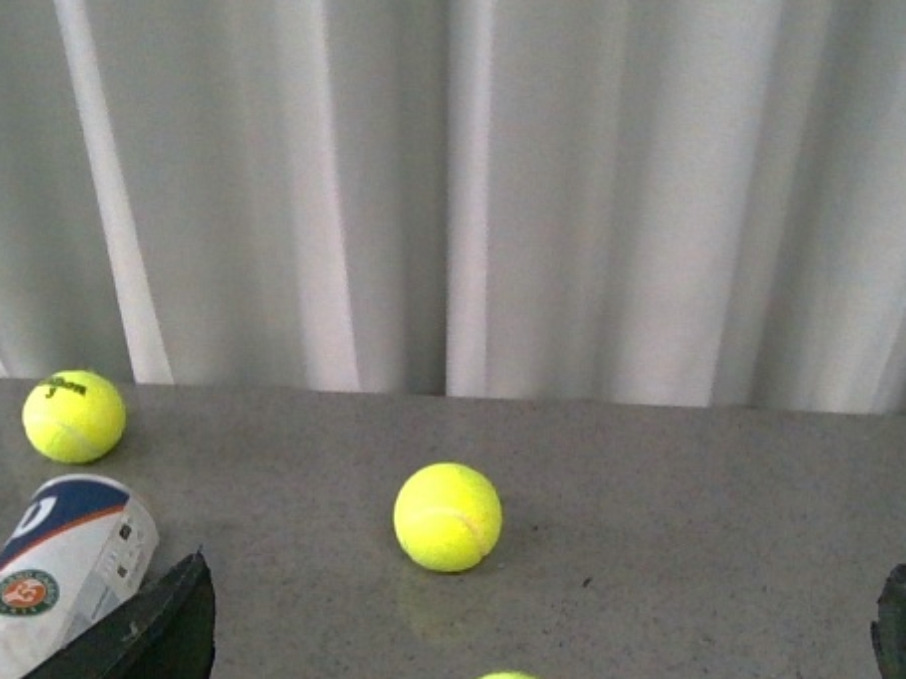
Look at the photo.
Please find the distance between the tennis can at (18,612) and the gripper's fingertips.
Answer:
roughly 36.0cm
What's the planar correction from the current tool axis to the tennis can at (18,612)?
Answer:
left 22.2cm; down 20.3cm
